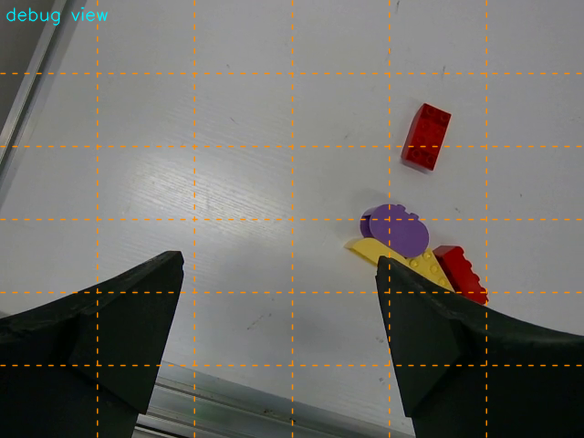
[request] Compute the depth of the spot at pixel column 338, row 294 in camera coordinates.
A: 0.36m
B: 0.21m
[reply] A
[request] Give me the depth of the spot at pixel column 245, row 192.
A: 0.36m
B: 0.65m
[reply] A
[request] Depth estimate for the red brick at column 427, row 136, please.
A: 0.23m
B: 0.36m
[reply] B
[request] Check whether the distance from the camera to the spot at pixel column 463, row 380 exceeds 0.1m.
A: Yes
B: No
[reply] B
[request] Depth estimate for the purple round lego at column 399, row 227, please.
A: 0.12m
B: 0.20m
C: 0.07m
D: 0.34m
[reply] D
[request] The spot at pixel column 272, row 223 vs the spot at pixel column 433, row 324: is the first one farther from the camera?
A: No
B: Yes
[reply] B
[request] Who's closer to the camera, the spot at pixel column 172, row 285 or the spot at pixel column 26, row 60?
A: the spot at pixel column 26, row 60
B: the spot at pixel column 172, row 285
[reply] B
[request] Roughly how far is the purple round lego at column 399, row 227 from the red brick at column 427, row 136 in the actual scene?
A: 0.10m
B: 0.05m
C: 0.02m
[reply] A
